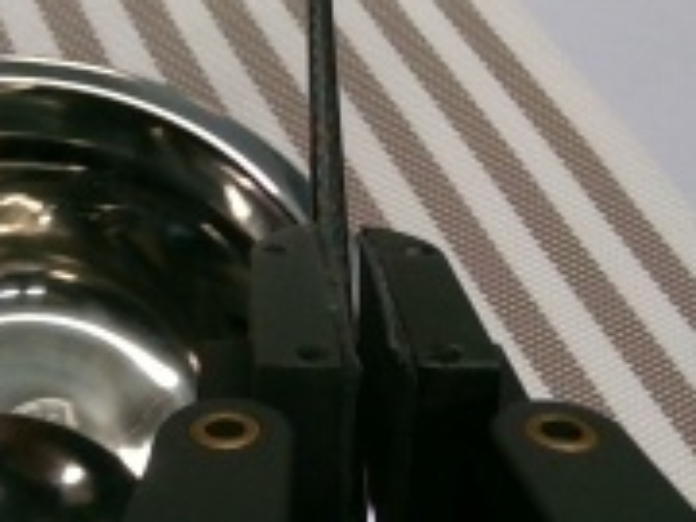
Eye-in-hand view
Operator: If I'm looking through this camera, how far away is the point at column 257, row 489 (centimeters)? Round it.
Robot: ~6 centimeters
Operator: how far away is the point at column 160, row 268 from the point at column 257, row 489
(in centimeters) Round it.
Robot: ~11 centimeters
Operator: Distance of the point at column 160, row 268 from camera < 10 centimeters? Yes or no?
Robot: no
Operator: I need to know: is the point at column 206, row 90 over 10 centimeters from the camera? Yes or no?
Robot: yes
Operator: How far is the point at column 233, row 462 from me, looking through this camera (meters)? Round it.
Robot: ~0.07 meters
